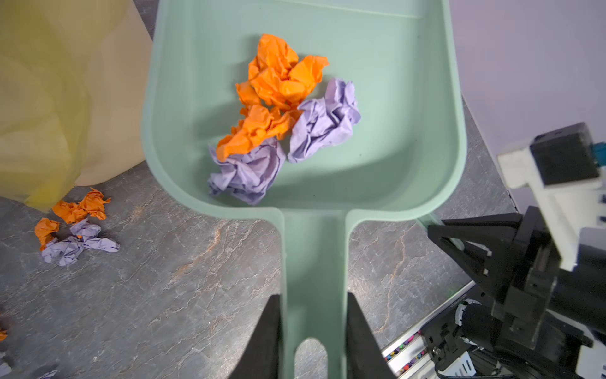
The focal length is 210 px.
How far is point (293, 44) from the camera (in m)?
0.13
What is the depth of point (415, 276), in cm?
39.5
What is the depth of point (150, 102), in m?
0.09
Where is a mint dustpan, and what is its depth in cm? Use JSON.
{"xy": [410, 98], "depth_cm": 13.0}
